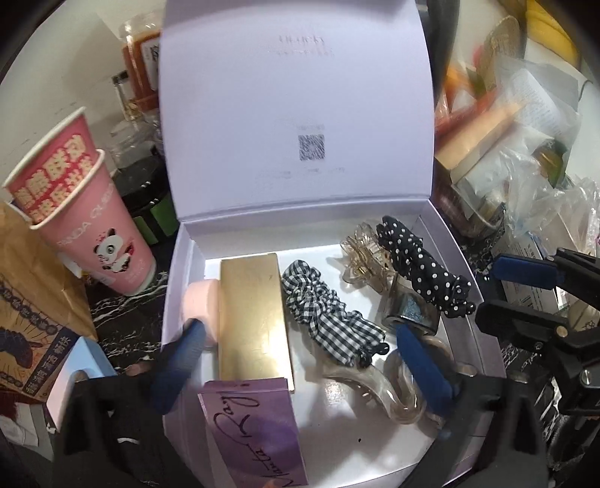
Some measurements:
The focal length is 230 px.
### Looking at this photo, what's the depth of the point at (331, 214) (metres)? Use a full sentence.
The distance between the lens and the point at (331, 214) is 0.23 m.

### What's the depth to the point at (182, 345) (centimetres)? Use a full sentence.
Looking through the camera, the point at (182, 345) is about 9 cm away.

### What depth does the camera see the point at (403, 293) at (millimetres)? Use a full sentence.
The point at (403, 293) has a depth from the camera of 178 mm.

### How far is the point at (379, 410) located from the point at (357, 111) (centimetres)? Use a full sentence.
The direct distance between the point at (379, 410) and the point at (357, 111) works out to 27 cm.

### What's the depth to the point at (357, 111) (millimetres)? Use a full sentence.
In camera coordinates, the point at (357, 111) has a depth of 177 mm.

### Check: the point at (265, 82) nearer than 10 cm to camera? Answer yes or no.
no

